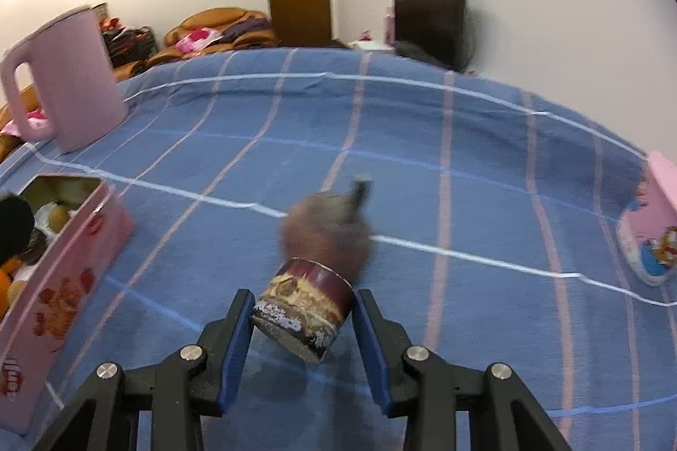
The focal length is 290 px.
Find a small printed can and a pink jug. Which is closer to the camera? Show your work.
Small printed can: pixel (304, 305), depth ≈ 9.5 cm
Pink jug: pixel (84, 100), depth ≈ 31.0 cm
Comparison: 9.5 < 31.0
Answer: small printed can
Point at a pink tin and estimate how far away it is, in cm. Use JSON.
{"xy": [75, 279], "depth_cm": 14.5}
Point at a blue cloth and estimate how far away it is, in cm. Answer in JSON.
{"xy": [499, 192], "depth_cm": 19.8}
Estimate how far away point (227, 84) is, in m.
0.32
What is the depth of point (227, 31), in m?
2.79
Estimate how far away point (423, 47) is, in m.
1.38
